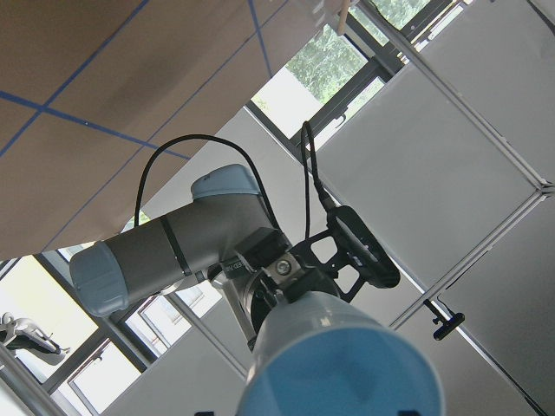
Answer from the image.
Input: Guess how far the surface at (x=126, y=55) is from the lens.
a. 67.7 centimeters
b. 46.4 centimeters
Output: a
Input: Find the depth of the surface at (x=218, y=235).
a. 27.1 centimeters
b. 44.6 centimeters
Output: b
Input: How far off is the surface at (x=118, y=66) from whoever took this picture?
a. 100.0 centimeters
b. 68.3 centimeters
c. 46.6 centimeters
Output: b
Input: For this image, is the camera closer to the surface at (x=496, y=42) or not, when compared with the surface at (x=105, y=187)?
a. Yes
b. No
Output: b
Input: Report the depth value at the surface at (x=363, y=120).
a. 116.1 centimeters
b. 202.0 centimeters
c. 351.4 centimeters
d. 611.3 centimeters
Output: b
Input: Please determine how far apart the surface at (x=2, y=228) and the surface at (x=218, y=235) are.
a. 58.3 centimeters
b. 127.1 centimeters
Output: a
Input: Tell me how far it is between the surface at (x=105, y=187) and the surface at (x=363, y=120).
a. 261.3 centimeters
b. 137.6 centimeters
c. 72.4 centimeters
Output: b
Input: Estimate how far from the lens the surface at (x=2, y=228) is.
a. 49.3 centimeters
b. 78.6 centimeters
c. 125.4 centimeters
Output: b
